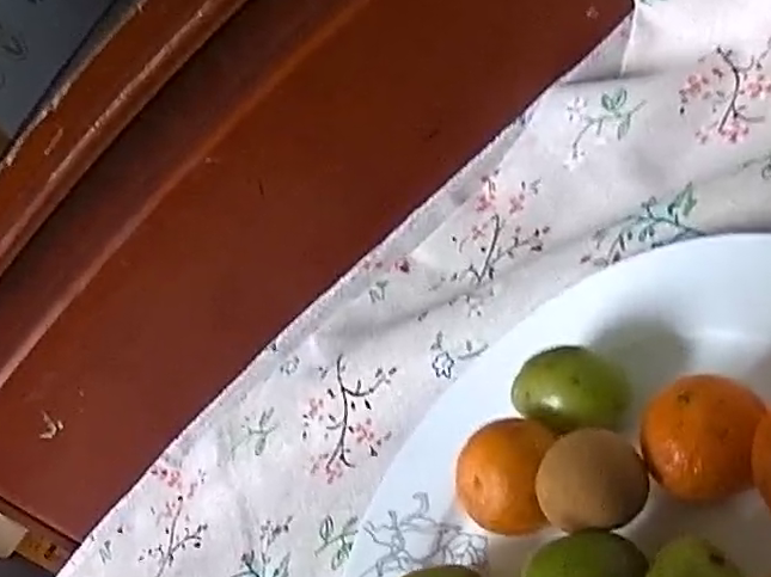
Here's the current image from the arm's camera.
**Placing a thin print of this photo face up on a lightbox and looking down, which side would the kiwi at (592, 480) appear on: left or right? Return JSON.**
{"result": "right"}

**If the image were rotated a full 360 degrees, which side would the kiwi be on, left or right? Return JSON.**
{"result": "right"}

